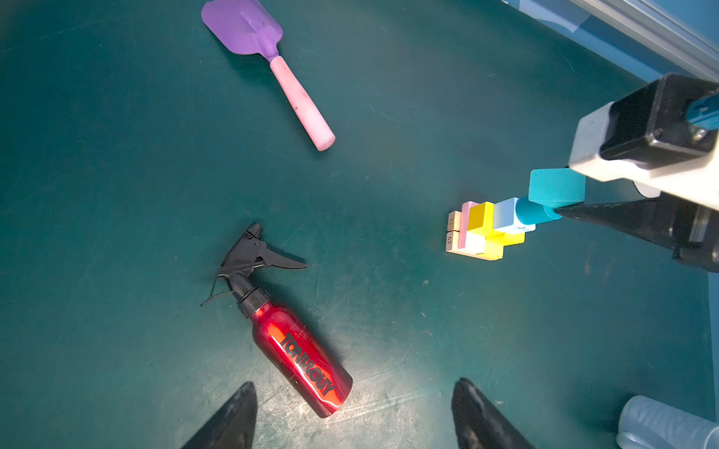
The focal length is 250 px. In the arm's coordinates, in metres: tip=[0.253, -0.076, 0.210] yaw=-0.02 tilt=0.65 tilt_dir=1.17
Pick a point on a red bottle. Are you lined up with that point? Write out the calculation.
Red bottle: at (300, 357)
Where the gripper would land if lowered vertically: (306, 327)
Gap right in the picture ≈ -0.007 m
Gap up in the picture ≈ -0.024 m
Picture right, in the arm's axes = (cos(yaw), sin(yaw)) = (cos(-0.02), sin(-0.02)) = (1.000, -0.020)
Picture up, in the arm's axes = (-sin(yaw), cos(yaw)) = (0.020, 1.000)
Move = gap right · picture right + gap up · picture up = -0.007 · (1.000, -0.020) + (-0.024) · (0.020, 1.000) = (-0.007, -0.024) m
Target = tip + move = (0.253, -0.076) + (-0.007, -0.024) = (0.246, -0.100) m
Length of the move = √((-0.007)² + (-0.024)²) = 0.025 m
Lined up (within 0.02 m)? 0.025 ≥ 0.02, so no
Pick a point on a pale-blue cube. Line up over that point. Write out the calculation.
Pale-blue cube: at (506, 213)
Where the gripper would land if lowered vertically: (306, 327)
Gap right in the picture ≈ 0.213 m
Gap up in the picture ≈ 0.112 m
Picture right, in the arm's axes = (cos(yaw), sin(yaw)) = (cos(-0.02), sin(-0.02)) = (1.000, -0.020)
Picture up, in the arm's axes = (-sin(yaw), cos(yaw)) = (0.020, 1.000)
Move = gap right · picture right + gap up · picture up = 0.213 · (1.000, -0.020) + 0.112 · (0.020, 1.000) = (0.215, 0.108) m
Target = tip + move = (0.253, -0.076) + (0.215, 0.108) = (0.468, 0.032) m
Length of the move = √(0.215² + 0.108²) = 0.241 m
Lined up already (within 0.02 m)? 0.241 ≥ 0.02, so no
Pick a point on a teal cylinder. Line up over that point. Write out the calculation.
Teal cylinder: at (534, 213)
Where the gripper would land if lowered vertically: (306, 327)
Gap right in the picture ≈ 0.218 m
Gap up in the picture ≈ 0.104 m
Picture right, in the arm's axes = (cos(yaw), sin(yaw)) = (cos(-0.02), sin(-0.02)) = (1.000, -0.020)
Picture up, in the arm's axes = (-sin(yaw), cos(yaw)) = (0.020, 1.000)
Move = gap right · picture right + gap up · picture up = 0.218 · (1.000, -0.020) + 0.104 · (0.020, 1.000) = (0.220, 0.100) m
Target = tip + move = (0.253, -0.076) + (0.220, 0.100) = (0.473, 0.024) m
Length of the move = √(0.220² + 0.100²) = 0.242 m
Lined up already (within 0.02 m)? 0.242 ≥ 0.02, so no
